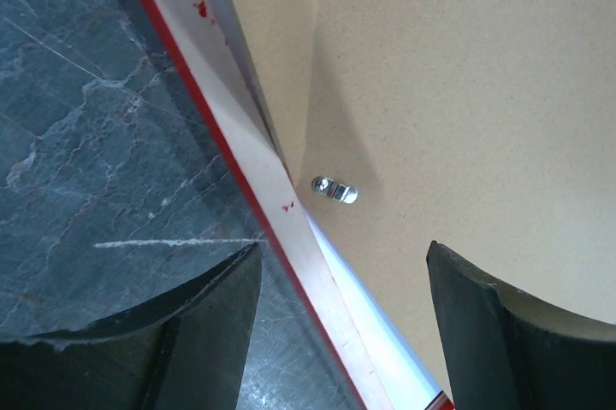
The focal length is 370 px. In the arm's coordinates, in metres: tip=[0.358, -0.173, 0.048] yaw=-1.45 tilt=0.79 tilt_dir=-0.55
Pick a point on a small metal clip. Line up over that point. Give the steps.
Small metal clip: pixel (342, 192)
Spot straight below the gripper: (315, 232)
Gap right in the image ≈ 0.013 m
Gap up in the image ≈ 0.018 m
Image right, in the arm's axes = (cos(yaw), sin(yaw)) = (cos(-1.45), sin(-1.45)) = (0.121, -0.993)
Image up, in the arm's axes = (-sin(yaw), cos(yaw)) = (0.993, 0.121)
Move = gap right × image right + gap up × image up = 0.013 × (0.121, -0.993) + 0.018 × (0.993, 0.121) = (0.019, -0.011) m
Goal = tip + move = (0.358, -0.173) + (0.019, -0.011) = (0.377, -0.184) m
Distance to move = √(0.019² + (-0.011)²) = 0.022 m
Lined up before the move (within 0.02 m)? 0.022 ≥ 0.02, so no
